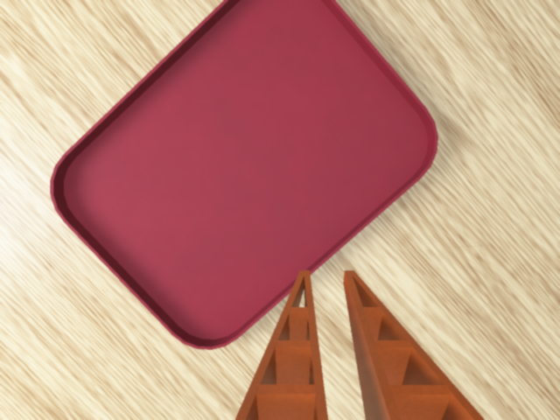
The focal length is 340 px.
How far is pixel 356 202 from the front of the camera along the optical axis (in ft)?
0.74

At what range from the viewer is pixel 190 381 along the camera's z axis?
24.2cm

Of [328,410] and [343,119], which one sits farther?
[328,410]

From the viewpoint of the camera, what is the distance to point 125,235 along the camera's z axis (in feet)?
0.75

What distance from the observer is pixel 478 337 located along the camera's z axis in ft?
0.78

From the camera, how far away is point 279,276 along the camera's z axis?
0.23 meters

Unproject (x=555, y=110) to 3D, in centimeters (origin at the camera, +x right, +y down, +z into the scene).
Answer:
(18.2, -6.6, 22.4)

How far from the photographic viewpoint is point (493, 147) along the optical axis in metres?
0.23

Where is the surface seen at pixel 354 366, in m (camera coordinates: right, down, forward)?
(0.053, 0.111, 0.240)

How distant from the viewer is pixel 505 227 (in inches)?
9.10

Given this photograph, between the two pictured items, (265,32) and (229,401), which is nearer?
(265,32)

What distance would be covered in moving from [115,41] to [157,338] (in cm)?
20.3

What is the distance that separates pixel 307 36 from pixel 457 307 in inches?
8.24

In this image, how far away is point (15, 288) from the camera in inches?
9.31

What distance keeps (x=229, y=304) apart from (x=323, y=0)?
20.7 centimetres

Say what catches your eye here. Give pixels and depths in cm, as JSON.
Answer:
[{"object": "tray", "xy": [243, 164], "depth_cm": 22.5}]

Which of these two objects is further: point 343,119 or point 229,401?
point 229,401

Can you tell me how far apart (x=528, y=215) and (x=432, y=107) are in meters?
0.10
